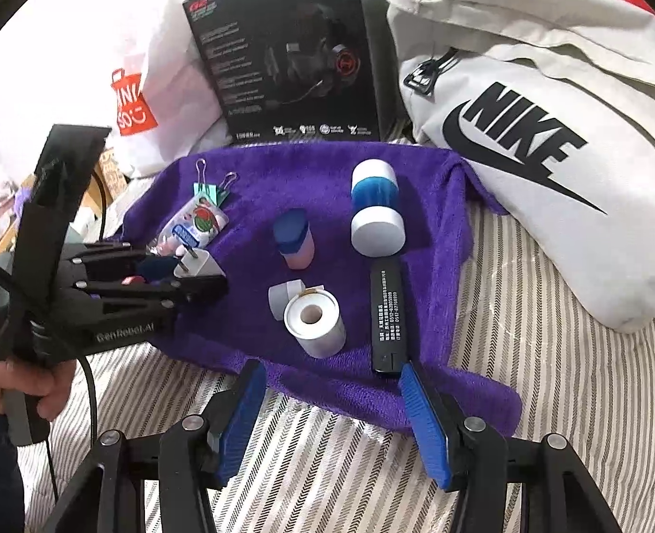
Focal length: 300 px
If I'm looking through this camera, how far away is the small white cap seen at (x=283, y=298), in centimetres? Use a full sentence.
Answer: From the lens, the small white cap seen at (x=283, y=298) is about 17.3 centimetres away.
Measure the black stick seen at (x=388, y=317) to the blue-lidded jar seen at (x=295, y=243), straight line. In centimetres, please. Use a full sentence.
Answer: The estimated distance from the blue-lidded jar seen at (x=295, y=243) to the black stick seen at (x=388, y=317) is 7.3 centimetres.
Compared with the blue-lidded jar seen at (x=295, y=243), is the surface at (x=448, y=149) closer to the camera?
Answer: nope
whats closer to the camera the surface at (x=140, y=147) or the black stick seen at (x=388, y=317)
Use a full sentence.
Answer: Between the surface at (x=140, y=147) and the black stick seen at (x=388, y=317), the one that comes first in depth is the black stick seen at (x=388, y=317).
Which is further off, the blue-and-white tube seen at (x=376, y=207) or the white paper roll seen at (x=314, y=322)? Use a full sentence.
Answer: Of the blue-and-white tube seen at (x=376, y=207) and the white paper roll seen at (x=314, y=322), the one with the larger depth is the blue-and-white tube.
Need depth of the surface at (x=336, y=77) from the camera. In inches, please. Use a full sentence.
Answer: Seen from the camera, the surface at (x=336, y=77) lies at a depth of 10.3 inches.
